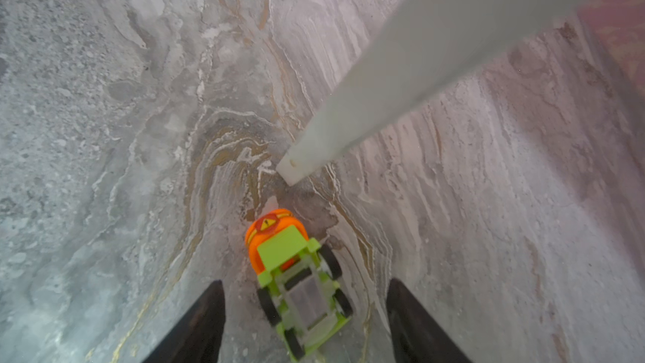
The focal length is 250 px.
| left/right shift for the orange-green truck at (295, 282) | 0.003 meters left. |
